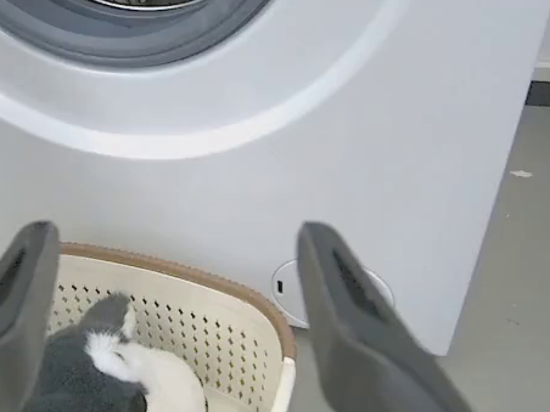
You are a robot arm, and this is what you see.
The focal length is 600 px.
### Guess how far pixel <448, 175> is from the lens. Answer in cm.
46.8 cm

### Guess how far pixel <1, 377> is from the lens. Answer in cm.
7.7 cm

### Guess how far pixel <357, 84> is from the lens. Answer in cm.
43.0 cm

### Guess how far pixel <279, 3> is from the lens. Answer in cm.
42.3 cm

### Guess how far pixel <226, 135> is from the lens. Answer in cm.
49.6 cm

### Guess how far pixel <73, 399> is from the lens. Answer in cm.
39.4 cm

